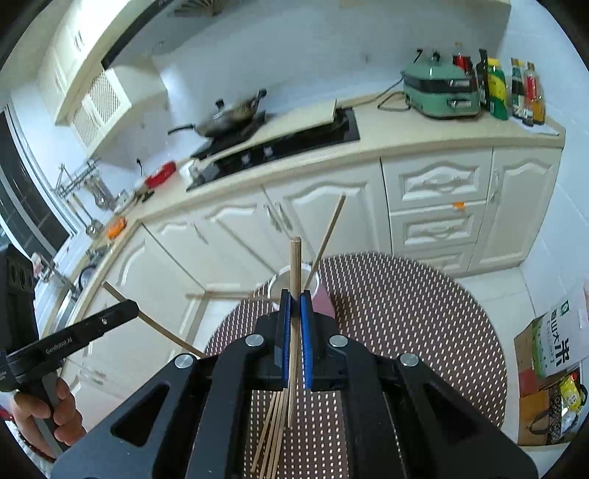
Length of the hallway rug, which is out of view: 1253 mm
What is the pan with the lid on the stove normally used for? It is normally used for cooking food.
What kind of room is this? A kitchen
Depth ordering question: pixel [305, 123] in front of pixel [149, 181] relative to the camera? yes
The wooden chopstick at [295, 265] or pixel [181, 171], farther from camera? pixel [181, 171]
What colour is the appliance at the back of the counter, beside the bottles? The appliance is green.
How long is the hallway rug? The hallway rug is 1253 mm long.
How far into the scene is pixel [173, 140], counting from the camera? In centimetres, please. Digits only. 127.9
